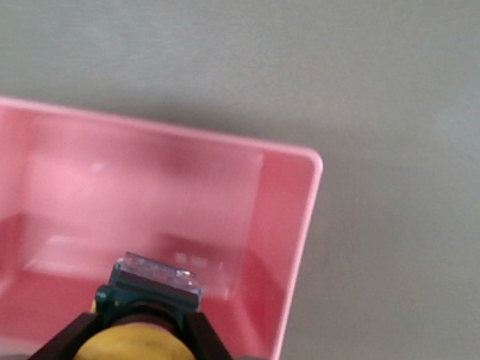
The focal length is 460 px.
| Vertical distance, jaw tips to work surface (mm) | 102 |
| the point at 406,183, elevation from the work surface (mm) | 0 |
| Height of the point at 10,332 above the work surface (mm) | 58 |
